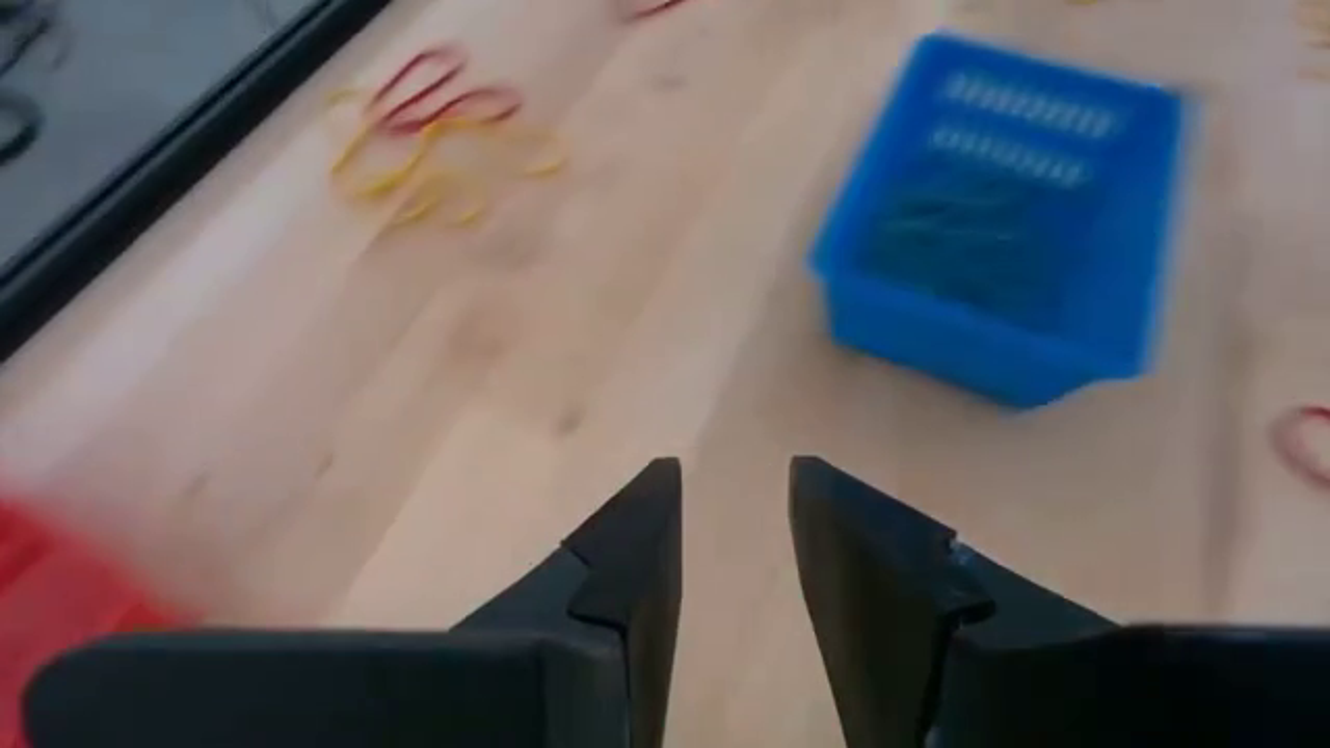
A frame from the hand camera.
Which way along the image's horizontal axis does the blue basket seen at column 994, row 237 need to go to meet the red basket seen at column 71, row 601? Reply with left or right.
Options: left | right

left

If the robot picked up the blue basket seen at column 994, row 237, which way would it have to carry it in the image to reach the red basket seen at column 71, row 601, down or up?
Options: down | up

down

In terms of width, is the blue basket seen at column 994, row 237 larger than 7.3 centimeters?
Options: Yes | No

Yes

